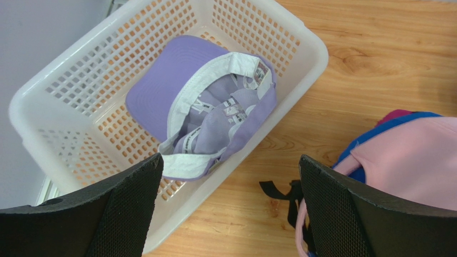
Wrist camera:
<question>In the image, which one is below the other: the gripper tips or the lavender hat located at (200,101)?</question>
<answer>the gripper tips</answer>
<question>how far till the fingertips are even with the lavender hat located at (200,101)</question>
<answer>about 0.198 meters</answer>
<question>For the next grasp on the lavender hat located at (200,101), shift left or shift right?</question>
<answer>left</answer>
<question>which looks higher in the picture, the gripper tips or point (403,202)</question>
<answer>the gripper tips</answer>
